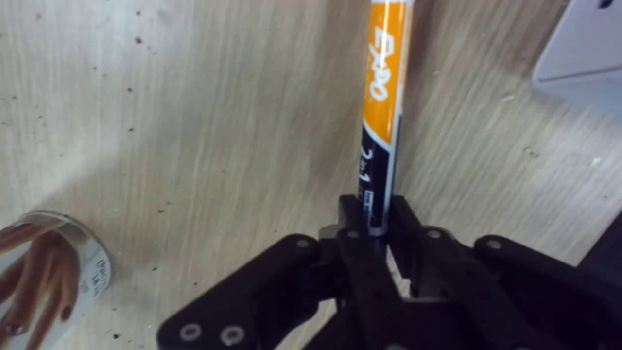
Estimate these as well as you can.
Camera distance of the spot at pixel (350,44)?
(A) 0.157 meters
(B) 0.112 meters

(A) 0.157 meters

The spot at pixel (215,278) from the marker located at (384,114), distance?
(A) 0.153 meters
(B) 0.252 meters
(C) 0.093 meters
(D) 0.416 meters

(A) 0.153 meters

Give me the range from the camera to the spot at pixel (122,285).
(A) 0.239 meters
(B) 0.124 meters
(C) 0.459 meters
(D) 0.883 meters

(A) 0.239 meters

the marker located at (384,114) vs the spot at pixel (216,300), which is further away
(A) the spot at pixel (216,300)
(B) the marker located at (384,114)

(B) the marker located at (384,114)

